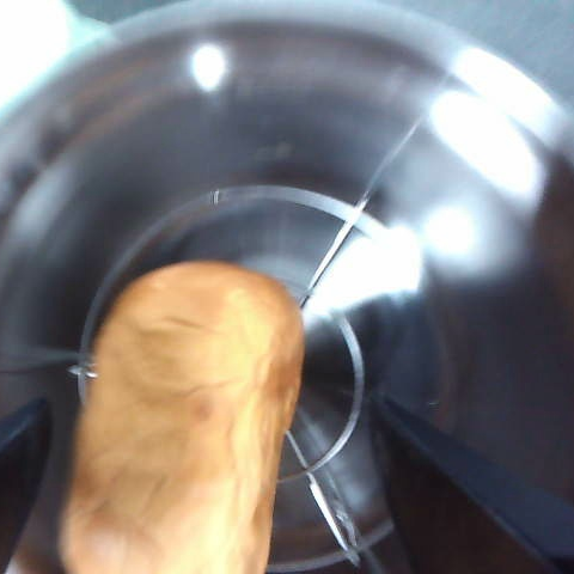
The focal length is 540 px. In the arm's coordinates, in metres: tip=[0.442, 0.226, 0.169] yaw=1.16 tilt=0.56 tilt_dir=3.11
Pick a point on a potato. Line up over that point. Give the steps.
Potato: pixel (189, 419)
Going straight down, the gripper lands at: (213, 414)
Offset right in the image ≈ -0.004 m
Offset up in the image ≈ -0.001 m
Image right, in the arm's axes = (cos(yaw), sin(yaw)) = (cos(1.16), sin(1.16)) = (0.399, 0.917)
Image up, in the arm's axes = (-sin(yaw), cos(yaw)) = (-0.917, 0.399)
Move = offset right × image right + offset up × image up = -0.004 × (0.399, 0.917) + (-0.001) × (-0.917, 0.399) = (-0.001, -0.004) m
Goal = tip + move = (0.442, 0.226) + (-0.001, -0.004) = (0.441, 0.222) m
Distance to move = √((-0.001)² + (-0.004)²) = 0.004 m
Already lined up (within 0.02 m)? 0.004 < 0.02, so yes
